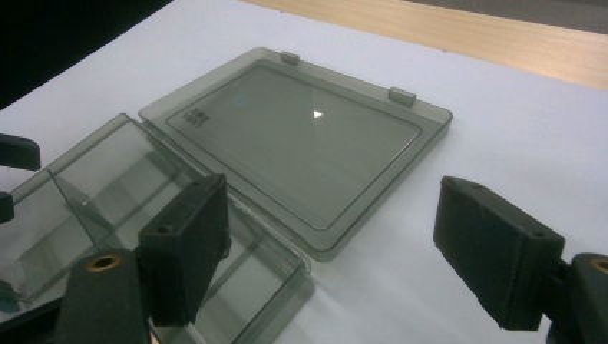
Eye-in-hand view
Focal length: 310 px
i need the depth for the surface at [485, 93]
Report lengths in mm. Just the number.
224
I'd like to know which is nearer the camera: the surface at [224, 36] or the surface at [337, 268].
surface at [337, 268]
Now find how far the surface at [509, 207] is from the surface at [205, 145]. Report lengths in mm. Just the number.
223
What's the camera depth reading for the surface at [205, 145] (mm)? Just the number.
255
